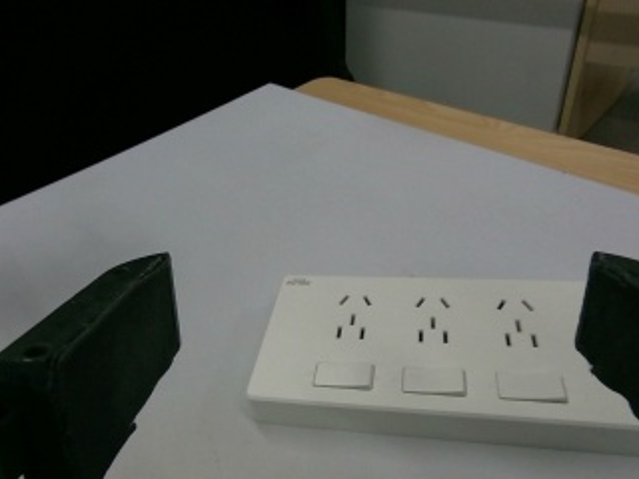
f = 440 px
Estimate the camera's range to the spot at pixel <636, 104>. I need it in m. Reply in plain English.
Around 1.604 m.
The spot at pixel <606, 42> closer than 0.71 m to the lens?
No
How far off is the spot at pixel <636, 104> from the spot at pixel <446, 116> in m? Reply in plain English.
The distance is about 1.580 m.
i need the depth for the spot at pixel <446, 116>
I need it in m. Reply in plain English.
Around 0.502 m.
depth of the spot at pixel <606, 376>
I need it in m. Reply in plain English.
The depth is 0.085 m.
